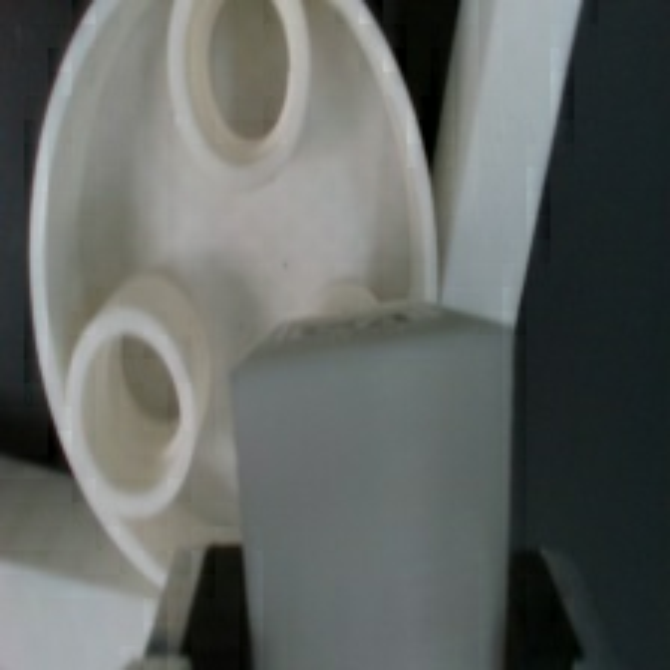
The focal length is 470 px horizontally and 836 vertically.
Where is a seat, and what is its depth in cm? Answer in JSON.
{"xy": [330, 225], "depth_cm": 14.1}
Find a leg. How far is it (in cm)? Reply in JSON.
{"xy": [375, 450], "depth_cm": 6.8}
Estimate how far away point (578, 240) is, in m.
0.15
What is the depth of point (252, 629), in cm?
7.1
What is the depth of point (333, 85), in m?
0.13
